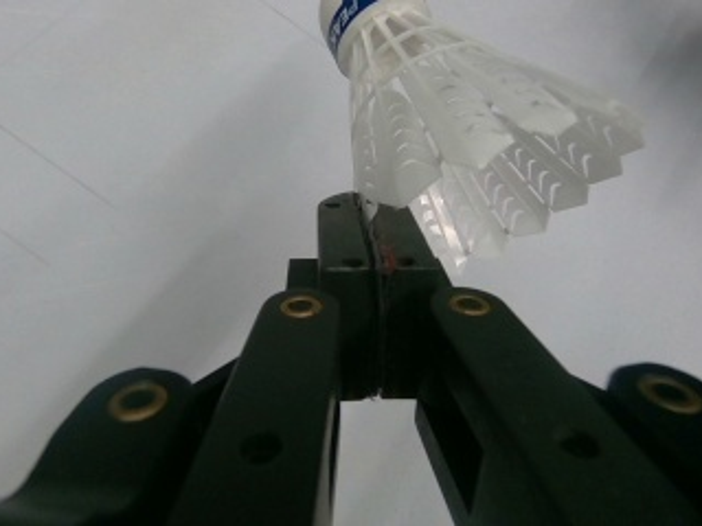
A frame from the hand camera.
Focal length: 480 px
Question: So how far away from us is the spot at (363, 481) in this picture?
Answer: 16.9 cm from the camera.

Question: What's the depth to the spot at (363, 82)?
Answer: 11.5 cm.

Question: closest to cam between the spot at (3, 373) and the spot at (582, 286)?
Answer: The spot at (3, 373) is in front.

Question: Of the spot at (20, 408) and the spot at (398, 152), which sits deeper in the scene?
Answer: The spot at (20, 408) is further away.

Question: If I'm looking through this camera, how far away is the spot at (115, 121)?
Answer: Depth: 18.7 cm.

